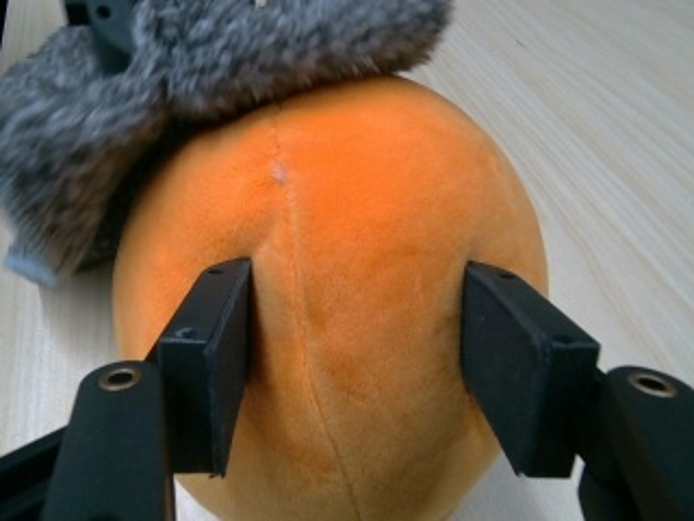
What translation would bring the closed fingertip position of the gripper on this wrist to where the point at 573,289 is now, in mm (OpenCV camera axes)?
(98, 6, 99)

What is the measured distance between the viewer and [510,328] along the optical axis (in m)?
0.075

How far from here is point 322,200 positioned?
8.5cm

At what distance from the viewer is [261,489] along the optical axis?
0.282ft

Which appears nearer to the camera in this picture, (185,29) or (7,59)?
(185,29)

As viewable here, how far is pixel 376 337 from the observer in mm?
84

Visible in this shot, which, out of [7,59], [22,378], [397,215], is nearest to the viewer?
[397,215]

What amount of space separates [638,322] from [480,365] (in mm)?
154

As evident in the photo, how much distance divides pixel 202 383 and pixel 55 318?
0.494 ft

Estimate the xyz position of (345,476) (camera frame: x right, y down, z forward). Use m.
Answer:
(0.000, 0.037, 0.082)

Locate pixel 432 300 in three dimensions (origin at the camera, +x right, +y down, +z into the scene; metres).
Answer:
(0.016, 0.007, 0.089)

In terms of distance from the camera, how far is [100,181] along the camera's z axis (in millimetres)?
107

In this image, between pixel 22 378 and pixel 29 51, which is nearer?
pixel 22 378

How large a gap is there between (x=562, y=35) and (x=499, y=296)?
35.0cm

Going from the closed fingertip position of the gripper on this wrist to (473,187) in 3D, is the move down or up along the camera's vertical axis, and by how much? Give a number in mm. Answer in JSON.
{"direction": "up", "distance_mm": 21}

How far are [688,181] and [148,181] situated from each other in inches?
10.93

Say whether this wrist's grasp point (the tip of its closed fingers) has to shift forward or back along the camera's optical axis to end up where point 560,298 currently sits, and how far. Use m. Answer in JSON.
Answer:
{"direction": "forward", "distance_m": 0.095}

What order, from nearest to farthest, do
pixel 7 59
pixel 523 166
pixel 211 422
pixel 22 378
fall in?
pixel 211 422, pixel 22 378, pixel 523 166, pixel 7 59

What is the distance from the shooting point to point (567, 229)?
234 millimetres

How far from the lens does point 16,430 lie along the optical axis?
15.2cm

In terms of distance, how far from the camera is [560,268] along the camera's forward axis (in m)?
0.219

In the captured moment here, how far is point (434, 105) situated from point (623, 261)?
166mm

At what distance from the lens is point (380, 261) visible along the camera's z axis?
0.085 metres

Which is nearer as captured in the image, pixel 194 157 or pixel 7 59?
pixel 194 157

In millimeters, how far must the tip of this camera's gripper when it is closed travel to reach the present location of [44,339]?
133

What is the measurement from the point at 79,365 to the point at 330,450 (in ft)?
0.428

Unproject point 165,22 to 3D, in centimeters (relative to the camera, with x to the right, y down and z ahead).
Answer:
(-4.1, -5.4, 10.4)
